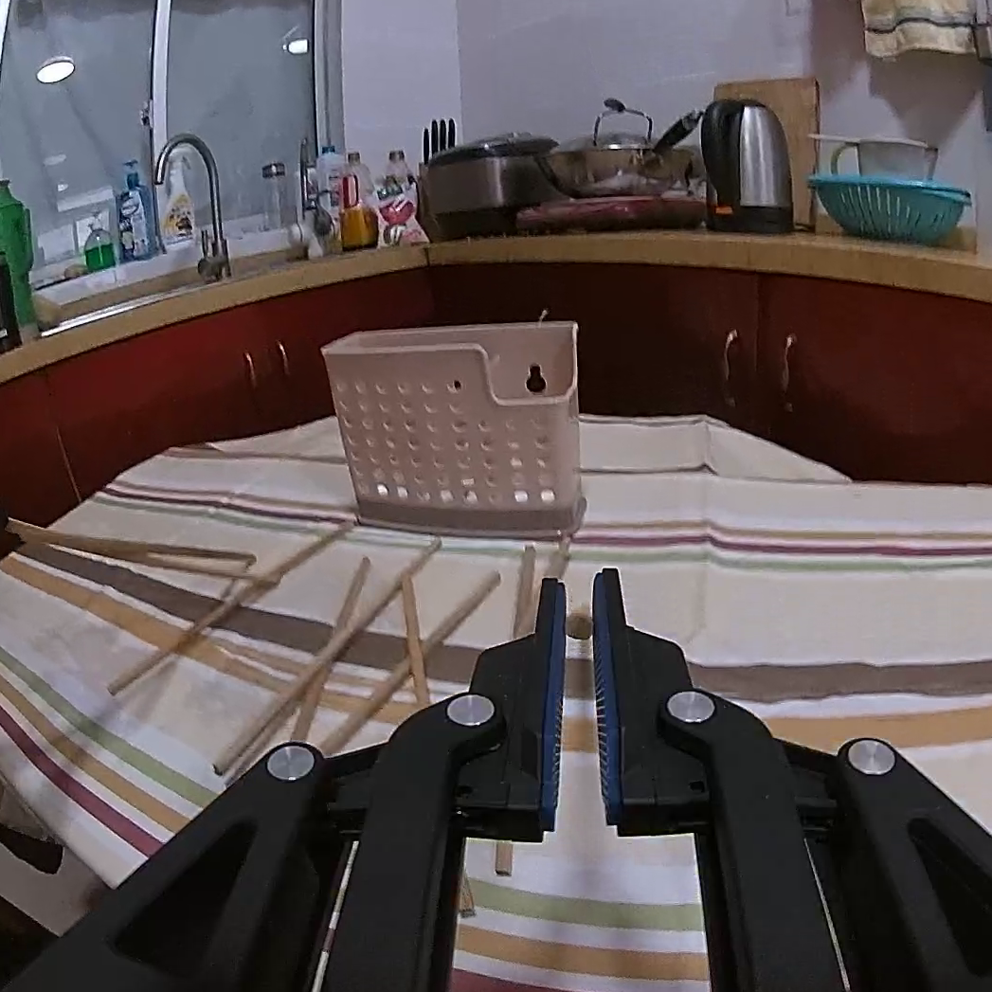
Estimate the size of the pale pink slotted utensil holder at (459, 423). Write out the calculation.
Physical size ~ 15.9 cm
Edges: (449, 327), (457, 533)
Size in the image = sqrt((457 - 449)**2 + (533 - 327)**2) = 206 px
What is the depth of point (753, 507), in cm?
44.4
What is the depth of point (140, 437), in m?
0.764
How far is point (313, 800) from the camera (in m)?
0.056
